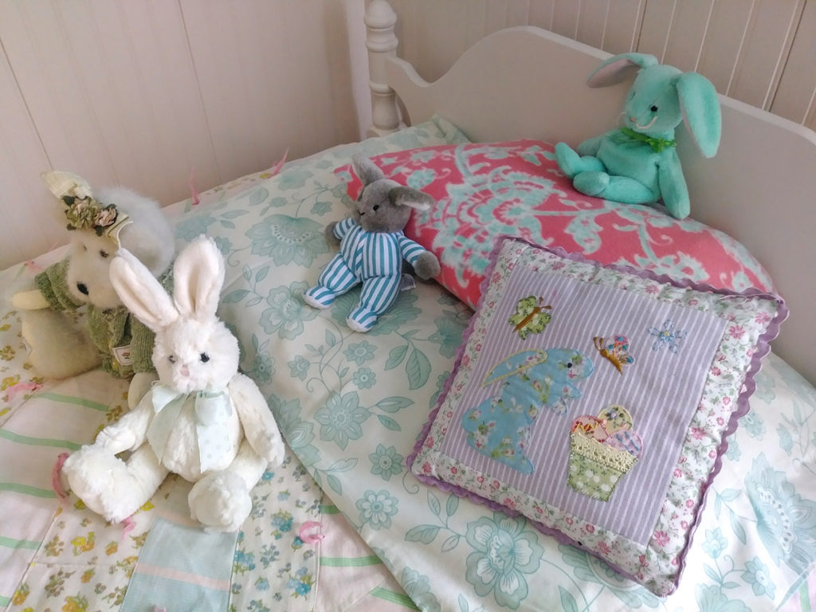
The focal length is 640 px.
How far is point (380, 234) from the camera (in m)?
1.106
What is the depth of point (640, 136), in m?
1.056
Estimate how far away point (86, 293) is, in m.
1.052
